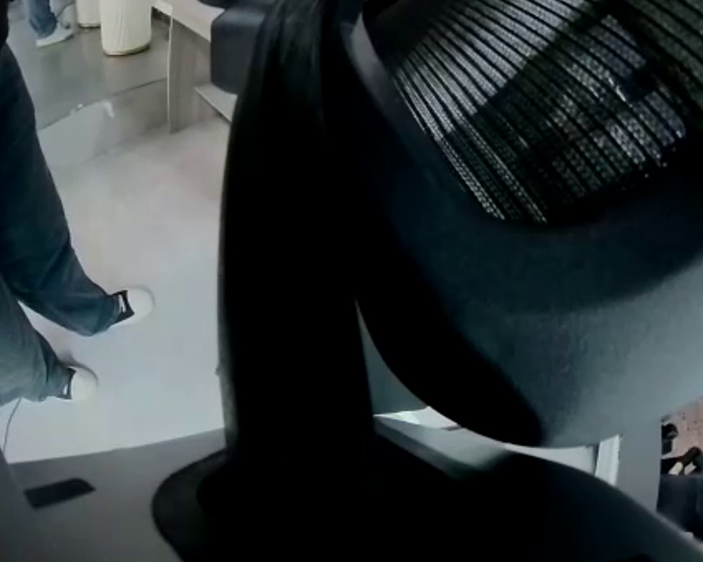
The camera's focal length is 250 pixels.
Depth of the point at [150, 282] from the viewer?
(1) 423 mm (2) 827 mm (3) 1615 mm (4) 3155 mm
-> 2
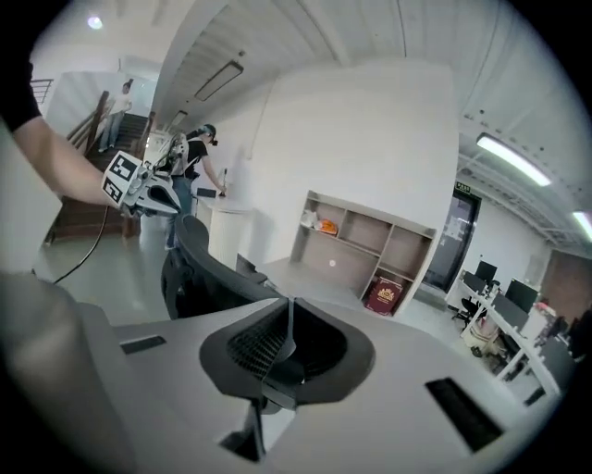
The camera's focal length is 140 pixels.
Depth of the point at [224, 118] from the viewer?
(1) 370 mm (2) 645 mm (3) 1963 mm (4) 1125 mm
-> 3
